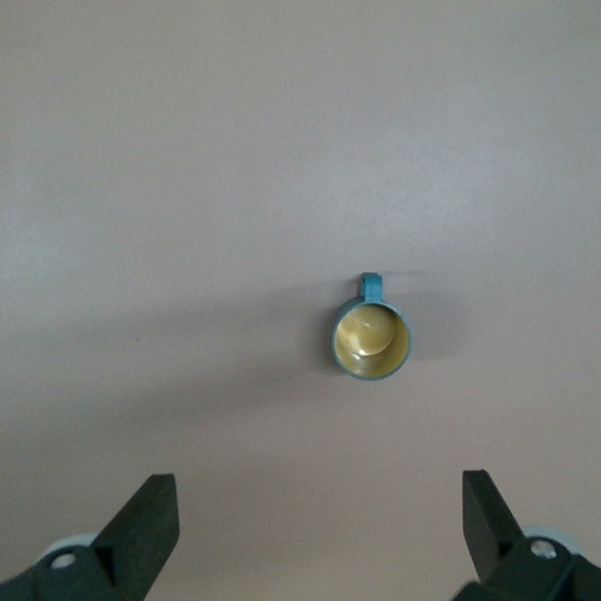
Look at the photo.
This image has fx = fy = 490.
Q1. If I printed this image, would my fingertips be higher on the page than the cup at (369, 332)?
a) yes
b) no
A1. b

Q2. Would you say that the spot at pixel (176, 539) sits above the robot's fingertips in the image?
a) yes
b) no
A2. b

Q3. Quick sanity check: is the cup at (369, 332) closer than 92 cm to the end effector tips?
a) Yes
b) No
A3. a

